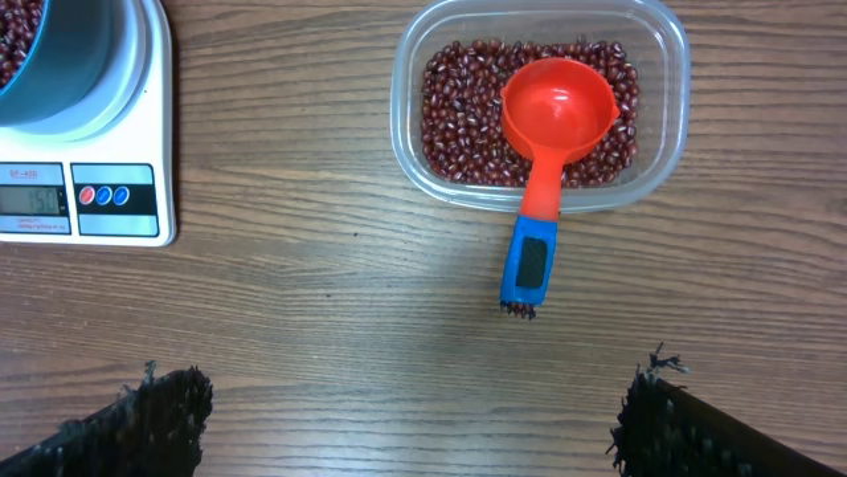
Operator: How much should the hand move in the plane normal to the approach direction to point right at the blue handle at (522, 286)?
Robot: 51 mm right, then 43 mm down
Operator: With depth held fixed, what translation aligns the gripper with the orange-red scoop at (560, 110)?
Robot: 87 mm right, then 31 mm up
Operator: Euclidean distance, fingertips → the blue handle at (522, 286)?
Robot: 135 mm
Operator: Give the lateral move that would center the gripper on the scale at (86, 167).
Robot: 251 mm left
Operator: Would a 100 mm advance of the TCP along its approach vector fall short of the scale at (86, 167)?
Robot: Yep
